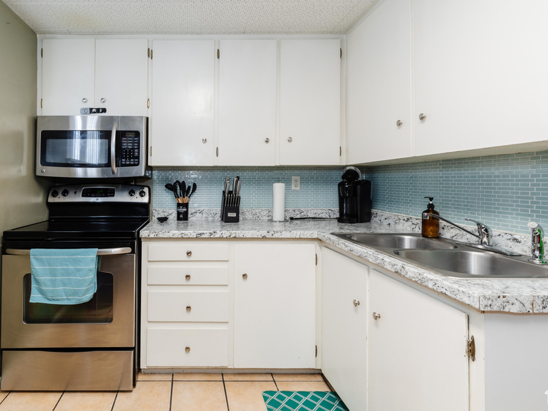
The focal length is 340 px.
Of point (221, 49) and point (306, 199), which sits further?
point (306, 199)

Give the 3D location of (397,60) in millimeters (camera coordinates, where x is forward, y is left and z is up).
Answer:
(1632, -586, 691)

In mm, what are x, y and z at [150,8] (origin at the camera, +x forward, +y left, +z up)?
(1877, 693, 1104)

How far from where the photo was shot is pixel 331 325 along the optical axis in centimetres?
179

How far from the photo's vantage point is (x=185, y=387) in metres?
1.85

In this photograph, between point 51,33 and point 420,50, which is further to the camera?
point 51,33

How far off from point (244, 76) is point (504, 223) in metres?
1.66

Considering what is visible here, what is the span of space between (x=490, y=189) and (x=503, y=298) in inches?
33.8

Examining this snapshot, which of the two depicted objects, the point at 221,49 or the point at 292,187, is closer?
the point at 221,49

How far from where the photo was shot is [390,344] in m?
1.23

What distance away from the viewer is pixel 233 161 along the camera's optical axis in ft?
7.31

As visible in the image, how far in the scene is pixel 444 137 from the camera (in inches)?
52.6

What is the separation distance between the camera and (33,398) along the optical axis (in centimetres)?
172

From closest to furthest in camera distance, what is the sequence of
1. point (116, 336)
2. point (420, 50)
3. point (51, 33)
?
point (420, 50)
point (116, 336)
point (51, 33)

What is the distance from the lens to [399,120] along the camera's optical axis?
5.32 ft

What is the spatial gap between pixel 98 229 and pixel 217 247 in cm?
65

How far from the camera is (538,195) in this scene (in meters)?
1.31

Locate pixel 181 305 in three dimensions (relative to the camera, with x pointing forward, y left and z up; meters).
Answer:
(1.91, 0.52, -0.57)

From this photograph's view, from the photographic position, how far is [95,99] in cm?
215

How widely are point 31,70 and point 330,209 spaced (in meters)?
2.20

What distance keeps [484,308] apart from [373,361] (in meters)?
0.66

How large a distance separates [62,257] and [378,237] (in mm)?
1649

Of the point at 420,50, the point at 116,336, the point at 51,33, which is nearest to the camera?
the point at 420,50
